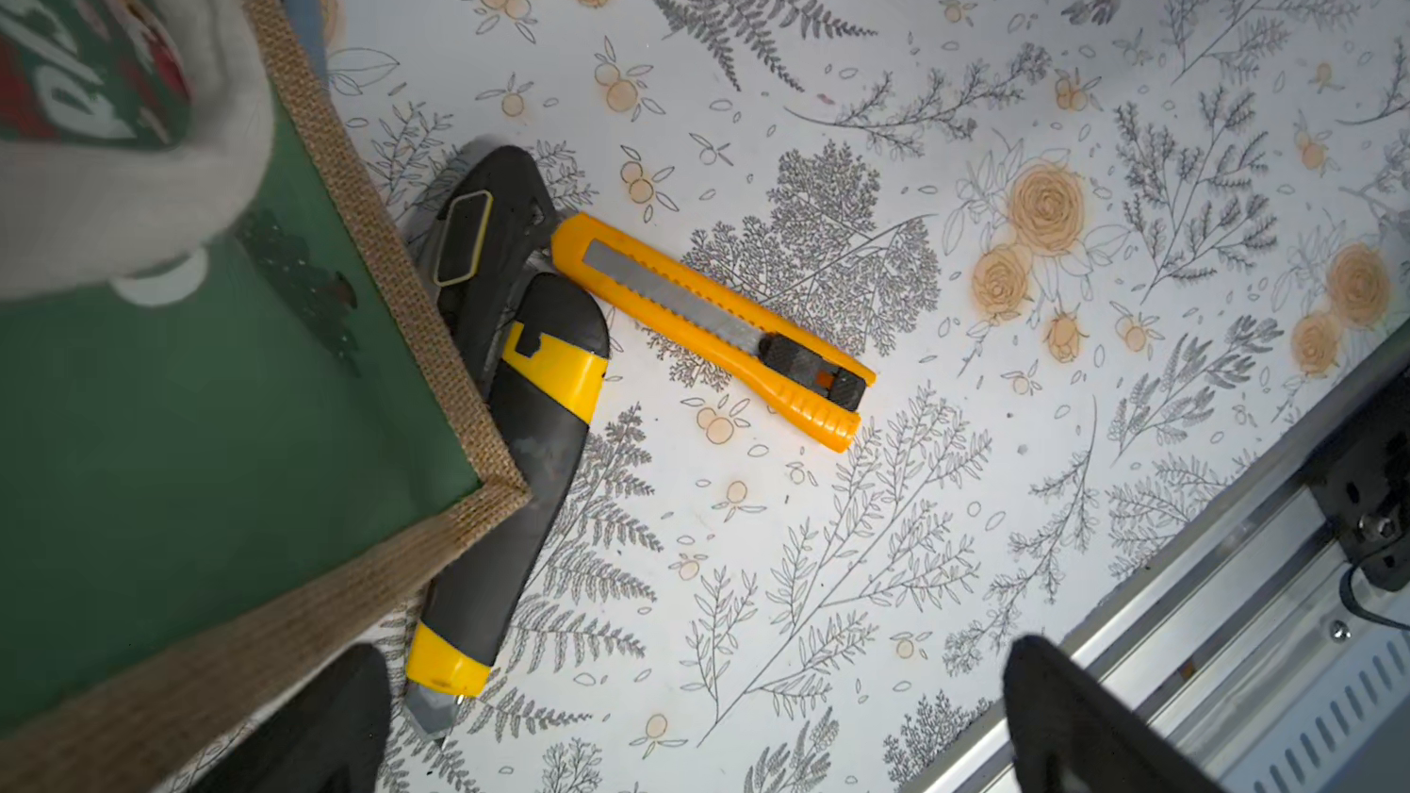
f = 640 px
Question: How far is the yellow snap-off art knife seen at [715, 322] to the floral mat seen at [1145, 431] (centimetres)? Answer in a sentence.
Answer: The vector from the yellow snap-off art knife to the floral mat has a length of 21.2 centimetres.

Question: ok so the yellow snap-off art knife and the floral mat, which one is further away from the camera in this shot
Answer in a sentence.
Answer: Given the yellow snap-off art knife and the floral mat, the farther one from the lens is the floral mat.

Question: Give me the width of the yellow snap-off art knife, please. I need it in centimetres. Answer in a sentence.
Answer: The yellow snap-off art knife is roughly 2.8 centimetres across.

